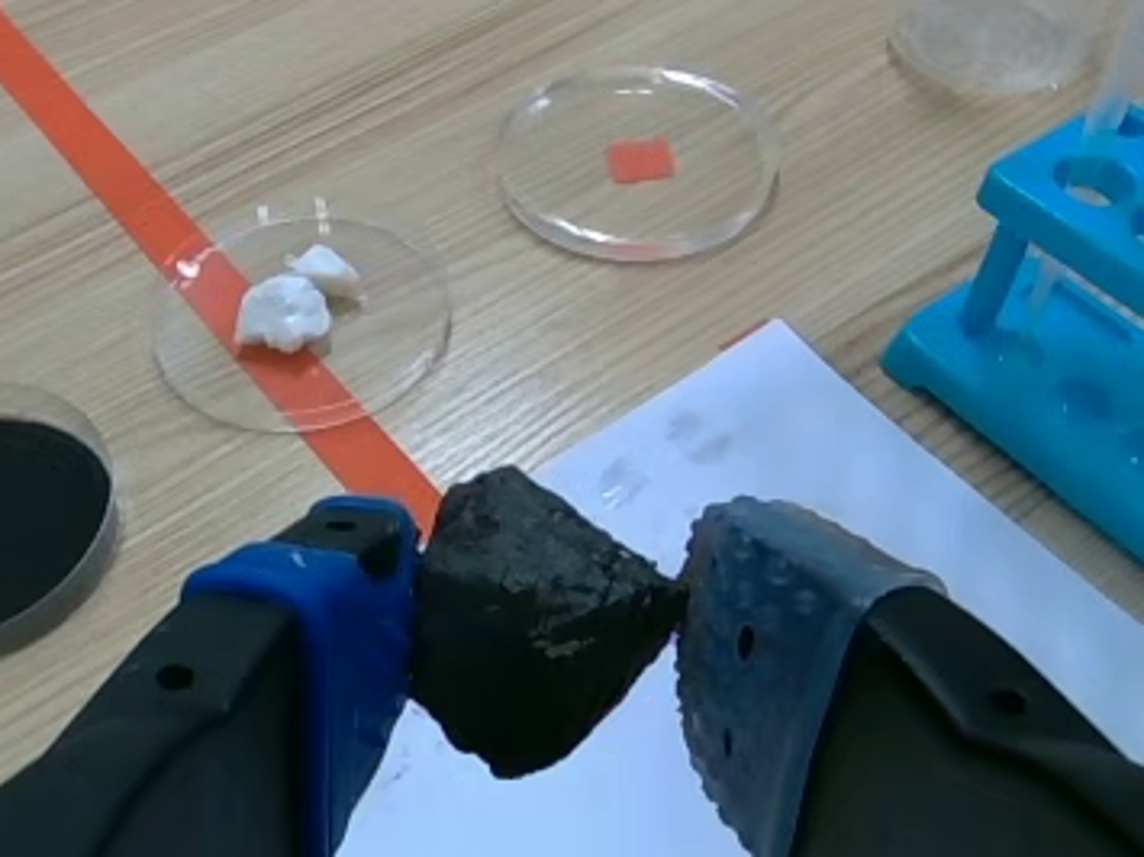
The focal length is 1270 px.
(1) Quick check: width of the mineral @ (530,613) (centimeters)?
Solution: About 2.8 cm
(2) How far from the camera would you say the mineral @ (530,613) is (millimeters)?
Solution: About 138 mm
